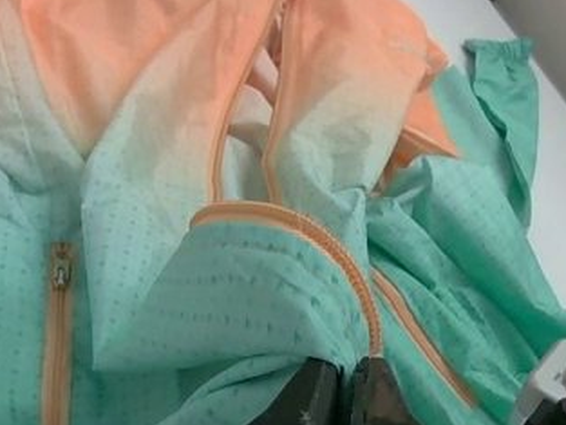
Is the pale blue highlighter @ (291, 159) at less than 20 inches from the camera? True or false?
Not found

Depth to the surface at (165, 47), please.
17.9 inches

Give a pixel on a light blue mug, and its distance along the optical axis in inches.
Not found

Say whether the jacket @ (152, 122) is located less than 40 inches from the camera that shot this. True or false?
True

